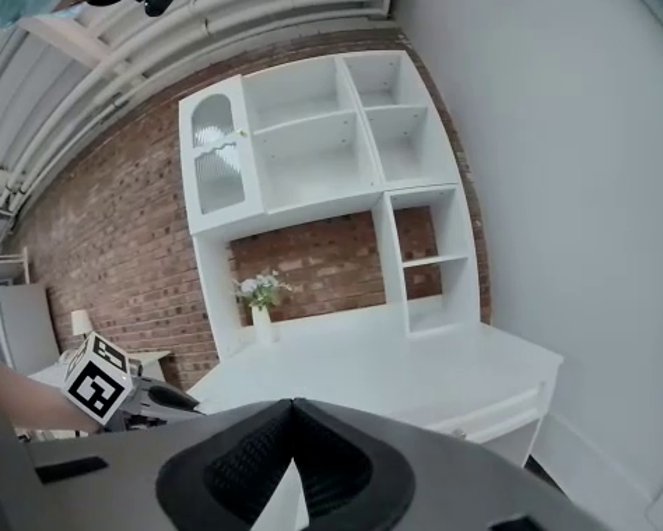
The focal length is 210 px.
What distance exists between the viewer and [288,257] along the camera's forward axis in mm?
1023

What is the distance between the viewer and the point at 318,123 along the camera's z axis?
0.758 m

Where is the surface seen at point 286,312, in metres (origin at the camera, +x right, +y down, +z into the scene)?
(-0.225, 0.234, 1.019)

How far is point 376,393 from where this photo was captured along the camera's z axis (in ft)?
1.442

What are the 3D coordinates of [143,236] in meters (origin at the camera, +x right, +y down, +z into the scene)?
(-1.142, -0.218, 1.000)

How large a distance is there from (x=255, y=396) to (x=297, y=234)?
2.469 ft

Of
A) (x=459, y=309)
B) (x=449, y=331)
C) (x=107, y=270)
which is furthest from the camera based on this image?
(x=107, y=270)

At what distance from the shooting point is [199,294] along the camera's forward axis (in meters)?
1.011

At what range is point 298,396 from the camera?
45.9 cm

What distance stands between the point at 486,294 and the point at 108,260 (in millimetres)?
2389

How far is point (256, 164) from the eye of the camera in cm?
70.5

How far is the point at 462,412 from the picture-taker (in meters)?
0.364

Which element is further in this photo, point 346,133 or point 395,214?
point 395,214

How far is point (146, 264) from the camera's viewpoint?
998 millimetres

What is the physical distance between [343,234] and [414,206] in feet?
1.166

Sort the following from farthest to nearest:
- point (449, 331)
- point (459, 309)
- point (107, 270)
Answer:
point (107, 270) → point (459, 309) → point (449, 331)

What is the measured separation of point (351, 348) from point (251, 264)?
641 mm

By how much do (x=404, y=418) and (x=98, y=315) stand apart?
1.977 metres

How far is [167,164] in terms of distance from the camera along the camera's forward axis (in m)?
1.014

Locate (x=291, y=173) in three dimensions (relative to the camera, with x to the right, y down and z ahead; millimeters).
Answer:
(-176, -437, 963)

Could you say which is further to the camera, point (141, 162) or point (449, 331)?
point (141, 162)

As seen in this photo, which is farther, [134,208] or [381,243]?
[134,208]

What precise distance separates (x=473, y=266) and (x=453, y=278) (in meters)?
0.132
